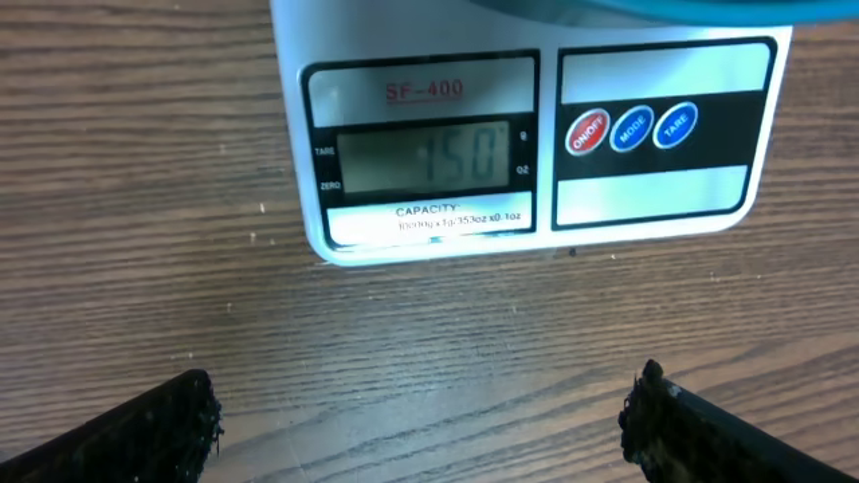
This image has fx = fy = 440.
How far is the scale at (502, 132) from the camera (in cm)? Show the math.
Physical size ~ 15.2 cm
Edge pixels: (290, 132), (769, 132)
Apparent size = 769 - 290 = 479 px
Depth = focal length * physical size / apparent size = 440 * 15.2 / 479 = 14.0 cm
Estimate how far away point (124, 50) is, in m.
0.13
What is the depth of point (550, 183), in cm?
14.0
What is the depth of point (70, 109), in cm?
13.7
